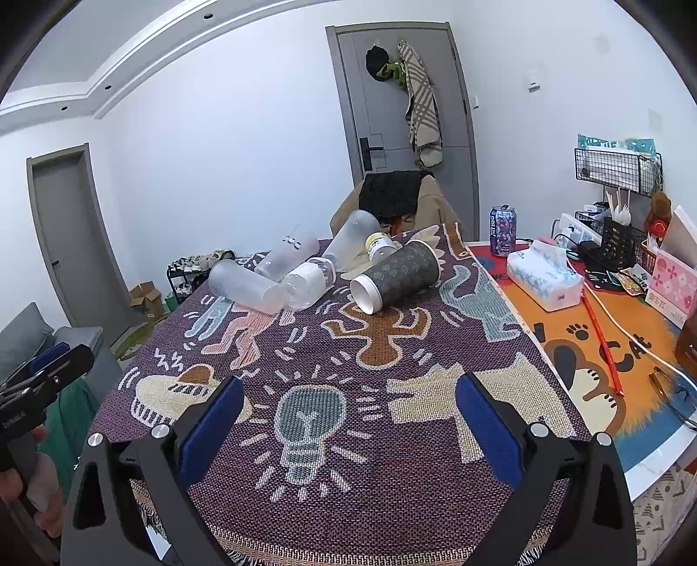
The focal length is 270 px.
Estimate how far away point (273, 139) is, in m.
1.584
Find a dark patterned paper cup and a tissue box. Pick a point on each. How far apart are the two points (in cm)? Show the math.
Dark patterned paper cup: at (410, 270), depth ≈ 40.5 cm
Tissue box: at (538, 270), depth ≈ 36.2 cm
Gap in the image plane ≈ 22.1 cm
Depth gap = 40.5 - 36.2 = 4.3 cm
Straight-line distance = sqrt(gap in the image plane^2 + depth gap^2) = sqrt(22.1^2 + 4.3^2) = 22.5 cm
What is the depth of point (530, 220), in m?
1.069
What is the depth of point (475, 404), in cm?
9.1
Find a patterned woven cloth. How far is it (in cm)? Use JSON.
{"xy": [349, 456], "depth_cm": 21.6}
